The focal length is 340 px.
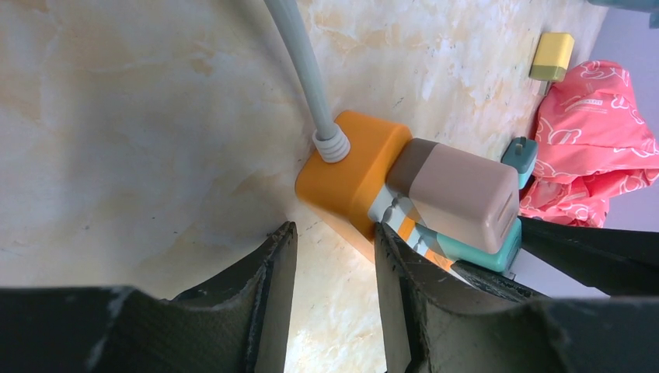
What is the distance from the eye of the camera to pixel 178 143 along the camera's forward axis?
103 mm

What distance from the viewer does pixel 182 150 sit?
0.105 m

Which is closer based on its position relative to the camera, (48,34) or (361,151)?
(48,34)

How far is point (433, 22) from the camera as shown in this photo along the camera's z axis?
0.187 metres

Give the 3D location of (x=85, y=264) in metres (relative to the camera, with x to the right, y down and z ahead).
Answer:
(-0.071, 0.022, 0.094)

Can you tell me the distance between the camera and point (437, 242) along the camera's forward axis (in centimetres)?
17.5

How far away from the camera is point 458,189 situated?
4.82 inches

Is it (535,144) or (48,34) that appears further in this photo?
(535,144)

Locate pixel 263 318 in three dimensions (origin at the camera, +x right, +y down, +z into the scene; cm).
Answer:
(-1.6, 3.0, 7.7)

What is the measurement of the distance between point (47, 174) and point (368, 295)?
197mm

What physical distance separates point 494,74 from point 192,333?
30.4cm

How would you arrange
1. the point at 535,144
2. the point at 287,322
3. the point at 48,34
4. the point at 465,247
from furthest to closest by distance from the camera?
the point at 535,144
the point at 465,247
the point at 287,322
the point at 48,34

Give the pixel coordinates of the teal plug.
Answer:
(475, 251)

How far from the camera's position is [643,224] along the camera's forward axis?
601 mm

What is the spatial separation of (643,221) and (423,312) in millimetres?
765

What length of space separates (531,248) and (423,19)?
135 millimetres

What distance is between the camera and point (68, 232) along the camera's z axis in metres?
0.089

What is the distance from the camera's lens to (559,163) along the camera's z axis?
0.418 metres
